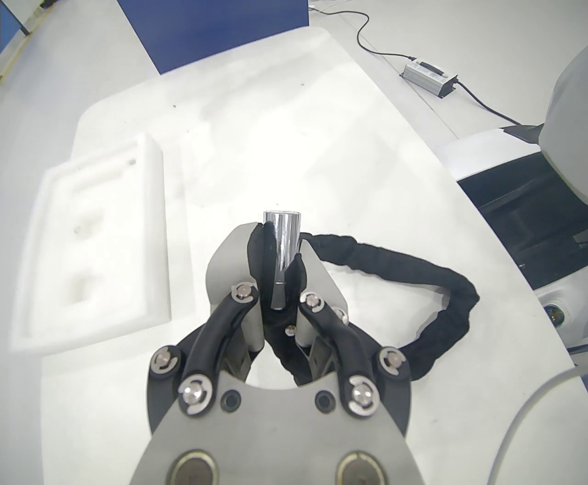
How much distance separates the camera from point <349, 129>?
[a] 13.3 in [b] 27.2 in
Answer:
a
camera to the foam tray at pixel <93, 239> distance pls
[a] 11.5 in [b] 21.0 in
Answer:
a
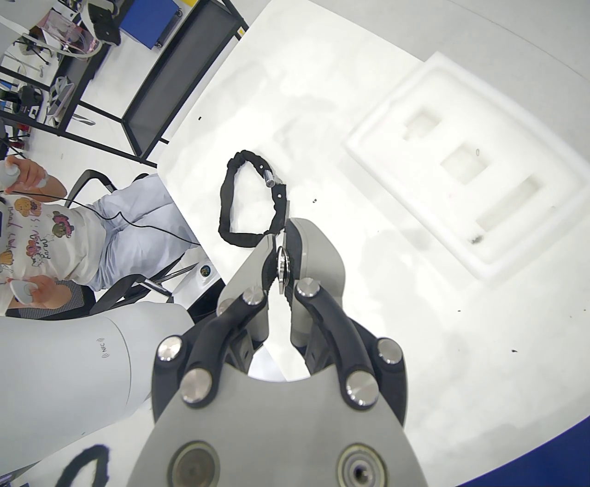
How much distance separates the camera from the key at pixel <280, 267>?
[a] 2.5 in [b] 4.5 in
Answer:
b
camera to point <339, 191> distance pls
[a] 26.4 in [b] 41.7 in [c] 16.7 in [d] 10.6 in
Answer:
c
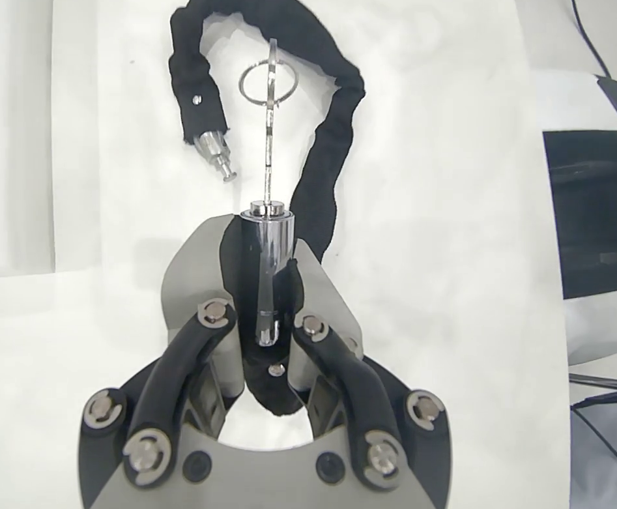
How much distance separates the camera from the lock at pixel <266, 243>?
[a] 1.5 in [b] 2.5 in [c] 7.0 in [d] 4.2 in
Answer:
d
camera to the metal pin at pixel <215, 154> distance pls
[a] 4.5 in [b] 8.5 in [c] 2.4 in
Answer:
b
